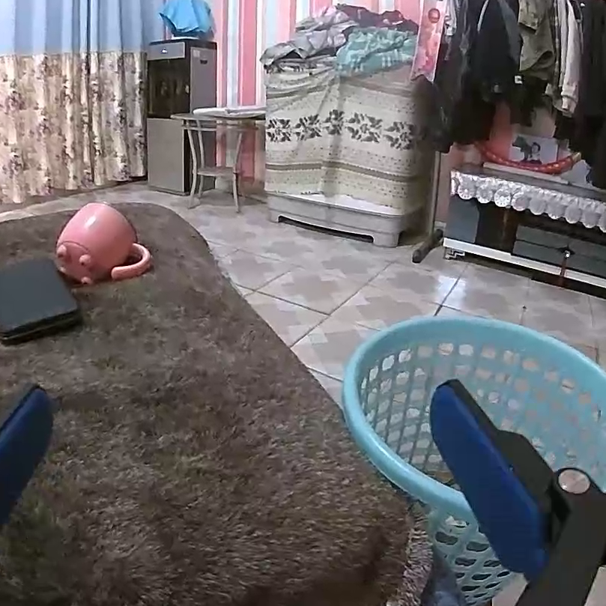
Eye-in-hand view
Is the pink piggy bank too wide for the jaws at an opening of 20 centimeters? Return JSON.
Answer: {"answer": false}
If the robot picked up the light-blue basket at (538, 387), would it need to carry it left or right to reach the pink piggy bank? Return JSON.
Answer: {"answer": "left"}
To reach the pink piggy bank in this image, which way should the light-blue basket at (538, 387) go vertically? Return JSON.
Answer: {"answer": "up"}
